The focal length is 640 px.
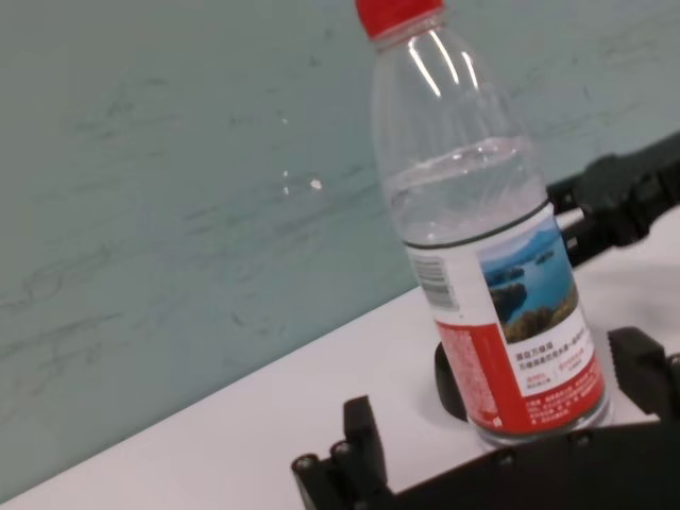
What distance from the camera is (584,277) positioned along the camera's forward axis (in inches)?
18.99

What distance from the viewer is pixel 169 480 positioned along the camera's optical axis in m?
0.417

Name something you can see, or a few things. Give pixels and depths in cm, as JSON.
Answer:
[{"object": "bottle", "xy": [499, 276], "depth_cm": 24.5}]

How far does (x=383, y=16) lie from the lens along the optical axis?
236mm

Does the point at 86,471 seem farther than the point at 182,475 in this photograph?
Yes

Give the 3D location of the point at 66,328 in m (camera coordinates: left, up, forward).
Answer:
(0.207, -0.046, 0.474)

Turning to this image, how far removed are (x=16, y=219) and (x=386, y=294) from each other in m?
0.300

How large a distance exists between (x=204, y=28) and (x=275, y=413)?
11.41 inches

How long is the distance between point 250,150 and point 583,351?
0.327m

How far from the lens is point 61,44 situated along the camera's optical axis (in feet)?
1.464

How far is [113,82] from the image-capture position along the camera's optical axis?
0.463 m

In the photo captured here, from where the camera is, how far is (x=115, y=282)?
1.583 feet

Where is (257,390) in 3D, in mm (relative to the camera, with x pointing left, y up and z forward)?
(70, -96, 498)

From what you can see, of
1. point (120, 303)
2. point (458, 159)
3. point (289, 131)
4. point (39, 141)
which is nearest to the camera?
point (458, 159)

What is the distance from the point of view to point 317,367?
500mm

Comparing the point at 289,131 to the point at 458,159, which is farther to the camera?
the point at 289,131

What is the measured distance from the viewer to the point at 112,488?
0.434 m

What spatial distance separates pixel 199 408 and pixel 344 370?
12.2 cm
